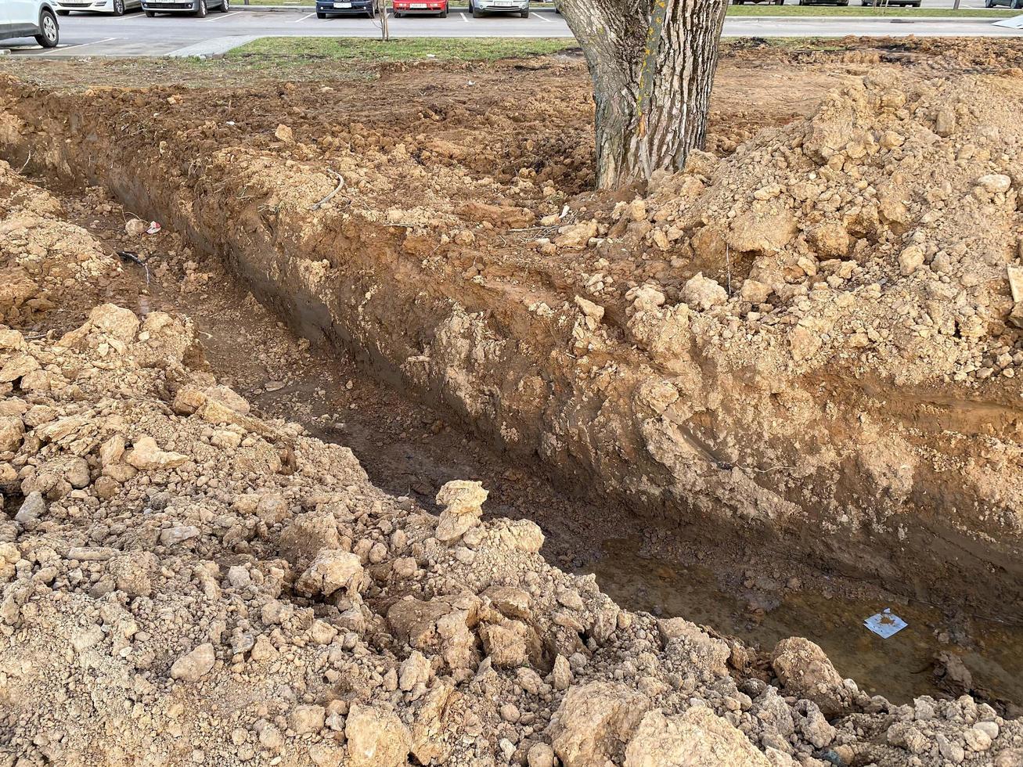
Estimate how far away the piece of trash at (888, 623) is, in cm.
389.8
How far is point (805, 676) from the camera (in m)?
2.889
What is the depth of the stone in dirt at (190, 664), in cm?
241.2
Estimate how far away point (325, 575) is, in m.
2.979
